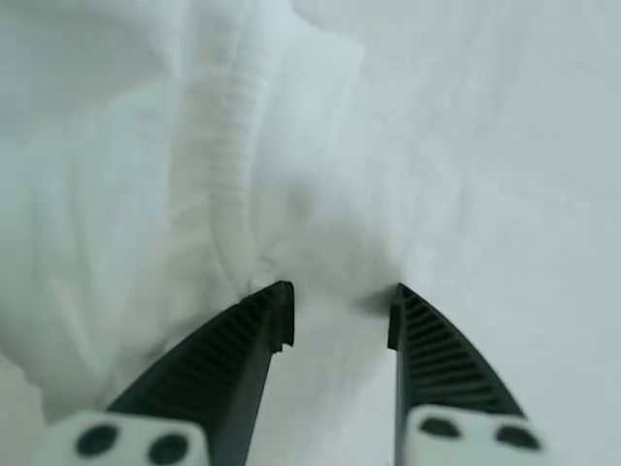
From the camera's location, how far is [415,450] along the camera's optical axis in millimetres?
72

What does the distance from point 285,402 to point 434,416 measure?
55 mm

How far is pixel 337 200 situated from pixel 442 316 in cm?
3.9

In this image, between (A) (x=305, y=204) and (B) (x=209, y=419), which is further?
(A) (x=305, y=204)

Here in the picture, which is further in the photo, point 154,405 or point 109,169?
point 109,169

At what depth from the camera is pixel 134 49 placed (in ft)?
0.324

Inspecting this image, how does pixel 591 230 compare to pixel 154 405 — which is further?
pixel 591 230

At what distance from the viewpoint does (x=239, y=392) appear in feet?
0.298

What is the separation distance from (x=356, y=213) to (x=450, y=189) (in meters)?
0.025

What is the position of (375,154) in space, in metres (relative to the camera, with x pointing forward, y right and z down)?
(0.108, 0.014, -0.019)

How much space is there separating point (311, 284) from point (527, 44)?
0.079 m

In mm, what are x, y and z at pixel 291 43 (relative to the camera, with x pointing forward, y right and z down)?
(101, -6, -44)

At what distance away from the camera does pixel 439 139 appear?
108 mm

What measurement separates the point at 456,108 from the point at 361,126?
24 mm

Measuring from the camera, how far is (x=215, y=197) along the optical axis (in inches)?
4.38

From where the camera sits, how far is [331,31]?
10.1cm

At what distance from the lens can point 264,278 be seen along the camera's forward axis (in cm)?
11.6

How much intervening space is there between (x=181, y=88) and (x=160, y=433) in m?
0.074

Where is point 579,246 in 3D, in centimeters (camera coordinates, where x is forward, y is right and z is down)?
(11.8, 7.0, 0.3)

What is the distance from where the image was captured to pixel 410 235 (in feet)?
0.372

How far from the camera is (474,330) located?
0.122 m
